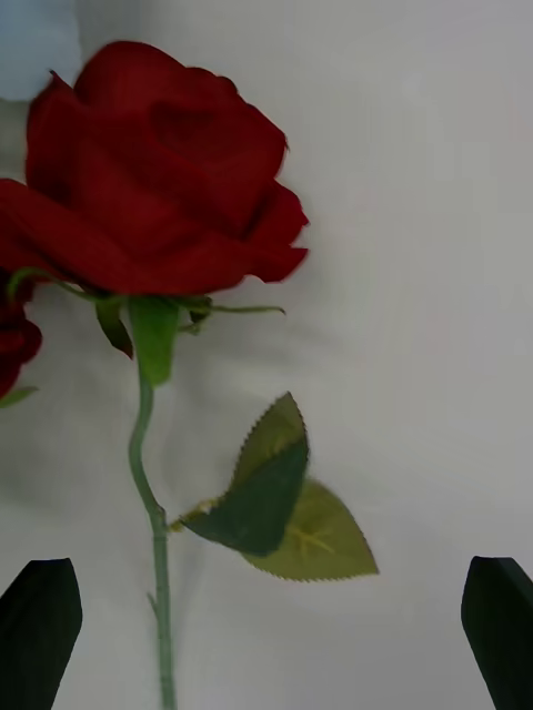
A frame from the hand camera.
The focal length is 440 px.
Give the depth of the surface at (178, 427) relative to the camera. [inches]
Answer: 7.4
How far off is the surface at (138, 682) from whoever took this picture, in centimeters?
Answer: 21.5
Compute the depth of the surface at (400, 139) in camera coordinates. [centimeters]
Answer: 16.1
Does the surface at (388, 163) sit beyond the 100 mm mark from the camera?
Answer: yes
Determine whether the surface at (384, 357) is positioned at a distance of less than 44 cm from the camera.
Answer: yes
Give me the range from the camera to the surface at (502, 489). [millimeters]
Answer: 189
